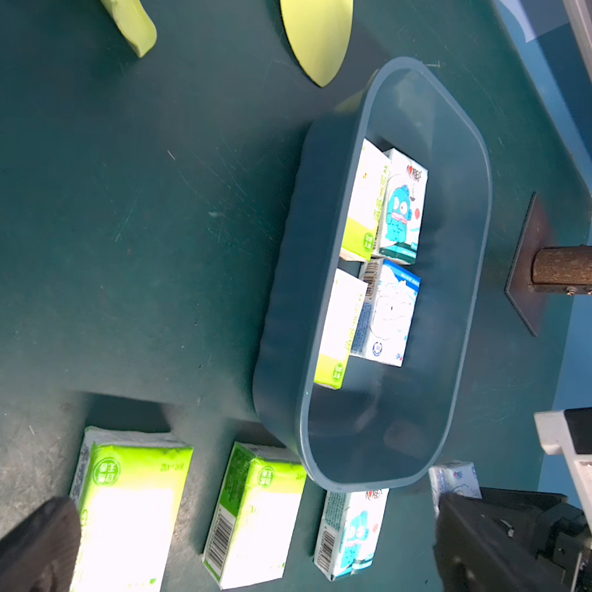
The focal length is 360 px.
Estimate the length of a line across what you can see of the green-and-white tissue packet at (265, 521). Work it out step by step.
True span ≈ 5.4 cm
Edge pixels: (215, 509), (294, 528)
Span in the image = √((294 − 215)² + (528 − 509)²) = 81 px
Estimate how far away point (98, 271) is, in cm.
17.8
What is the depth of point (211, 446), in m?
0.226
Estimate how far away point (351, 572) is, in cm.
28.6
